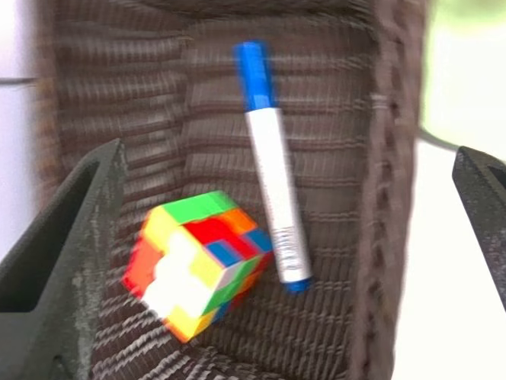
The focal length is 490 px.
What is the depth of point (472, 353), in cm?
26.6
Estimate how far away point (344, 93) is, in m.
0.276
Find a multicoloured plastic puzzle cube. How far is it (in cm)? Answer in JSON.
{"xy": [196, 262], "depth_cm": 26.4}
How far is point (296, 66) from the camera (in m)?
0.289
